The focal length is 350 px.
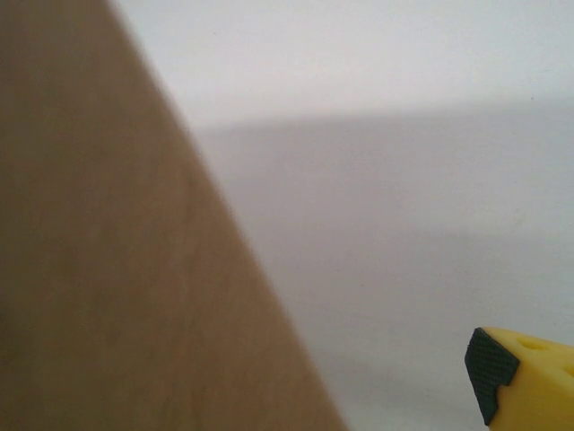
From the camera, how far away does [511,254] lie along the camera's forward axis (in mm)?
185

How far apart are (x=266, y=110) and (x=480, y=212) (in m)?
0.196

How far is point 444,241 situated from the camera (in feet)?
0.661

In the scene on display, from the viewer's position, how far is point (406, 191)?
225mm

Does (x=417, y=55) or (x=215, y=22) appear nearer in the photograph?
(x=417, y=55)

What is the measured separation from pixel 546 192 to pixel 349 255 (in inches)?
4.54

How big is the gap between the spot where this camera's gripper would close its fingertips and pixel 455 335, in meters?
0.121

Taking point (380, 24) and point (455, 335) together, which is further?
point (380, 24)

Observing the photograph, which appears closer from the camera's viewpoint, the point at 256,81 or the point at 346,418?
the point at 346,418

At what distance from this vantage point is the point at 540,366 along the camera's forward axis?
0.070 m

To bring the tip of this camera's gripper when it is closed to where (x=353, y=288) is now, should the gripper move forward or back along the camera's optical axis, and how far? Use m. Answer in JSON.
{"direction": "forward", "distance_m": 0.114}

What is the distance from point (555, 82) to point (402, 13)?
0.145m

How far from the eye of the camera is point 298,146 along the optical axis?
0.279 m

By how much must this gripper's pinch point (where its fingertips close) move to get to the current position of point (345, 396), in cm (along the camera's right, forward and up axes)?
(2.9, 8.9, -5.9)

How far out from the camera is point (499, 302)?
176 mm

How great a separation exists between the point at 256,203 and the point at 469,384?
0.575 feet

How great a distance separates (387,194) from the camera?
0.752 feet

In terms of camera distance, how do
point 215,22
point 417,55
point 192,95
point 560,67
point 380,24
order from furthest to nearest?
point 215,22, point 192,95, point 380,24, point 417,55, point 560,67

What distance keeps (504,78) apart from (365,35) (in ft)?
0.423

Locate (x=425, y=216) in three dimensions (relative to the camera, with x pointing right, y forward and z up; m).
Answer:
(0.083, 0.213, -0.001)

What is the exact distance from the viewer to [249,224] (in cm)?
26.0

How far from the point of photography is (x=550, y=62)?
231 mm

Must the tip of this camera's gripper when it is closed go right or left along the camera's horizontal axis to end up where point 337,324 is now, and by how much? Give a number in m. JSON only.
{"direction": "right", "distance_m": 0.027}

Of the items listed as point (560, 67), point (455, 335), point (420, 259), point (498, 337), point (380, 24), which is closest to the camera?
point (498, 337)

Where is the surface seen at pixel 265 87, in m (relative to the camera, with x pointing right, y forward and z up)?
(-0.023, 0.331, 0.121)

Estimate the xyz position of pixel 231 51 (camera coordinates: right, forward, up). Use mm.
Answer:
(-63, 384, 180)

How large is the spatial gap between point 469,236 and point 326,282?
0.283 ft
